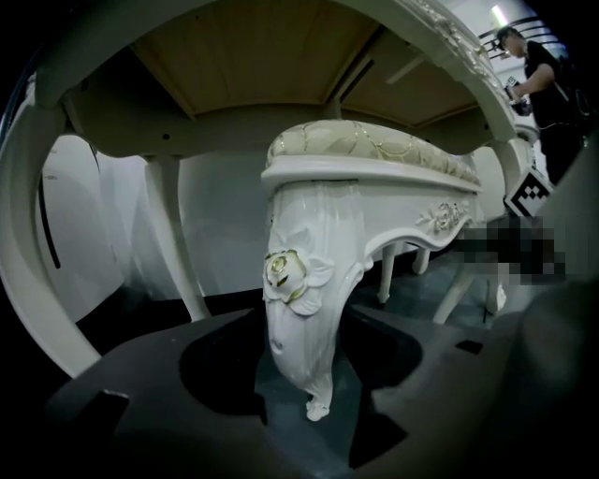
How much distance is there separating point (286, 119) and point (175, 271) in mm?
507

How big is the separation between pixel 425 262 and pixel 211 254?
2.820 ft

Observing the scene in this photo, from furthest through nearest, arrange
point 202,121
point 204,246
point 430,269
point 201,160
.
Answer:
point 430,269 → point 204,246 → point 201,160 → point 202,121

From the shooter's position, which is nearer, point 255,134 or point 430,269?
point 255,134

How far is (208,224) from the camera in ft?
1.214

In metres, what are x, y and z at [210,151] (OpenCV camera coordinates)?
(-0.235, -0.226, 0.291)

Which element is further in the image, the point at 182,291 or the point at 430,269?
the point at 430,269

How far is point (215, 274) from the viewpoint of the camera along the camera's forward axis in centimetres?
40.6

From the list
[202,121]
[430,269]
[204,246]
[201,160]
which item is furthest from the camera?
[430,269]

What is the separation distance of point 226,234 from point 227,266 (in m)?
0.102

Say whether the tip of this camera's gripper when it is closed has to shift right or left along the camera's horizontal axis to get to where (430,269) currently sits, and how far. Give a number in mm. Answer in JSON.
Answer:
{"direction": "right", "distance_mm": 650}

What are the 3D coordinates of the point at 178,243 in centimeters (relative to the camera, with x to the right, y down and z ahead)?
(-33.3, 1.3, 31.1)

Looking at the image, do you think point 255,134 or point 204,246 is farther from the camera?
point 204,246

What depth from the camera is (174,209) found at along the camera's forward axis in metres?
0.305

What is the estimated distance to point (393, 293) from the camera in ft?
1.623

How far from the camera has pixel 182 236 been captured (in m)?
0.327

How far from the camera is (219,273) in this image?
40.9cm

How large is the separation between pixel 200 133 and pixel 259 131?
153 mm

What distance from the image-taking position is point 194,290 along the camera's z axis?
1.132 feet

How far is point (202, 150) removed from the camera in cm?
28.2

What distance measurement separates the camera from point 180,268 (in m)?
0.314

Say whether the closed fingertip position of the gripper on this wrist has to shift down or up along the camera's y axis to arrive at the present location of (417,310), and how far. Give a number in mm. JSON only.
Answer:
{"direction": "down", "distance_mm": 202}

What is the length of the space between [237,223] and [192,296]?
258 millimetres

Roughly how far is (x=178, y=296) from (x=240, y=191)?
40.9cm

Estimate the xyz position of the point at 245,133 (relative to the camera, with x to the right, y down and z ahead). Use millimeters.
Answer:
(-143, -270, 297)

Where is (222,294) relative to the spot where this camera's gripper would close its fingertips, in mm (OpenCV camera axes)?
(-276, 133, 312)

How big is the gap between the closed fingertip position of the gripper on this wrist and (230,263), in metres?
0.383
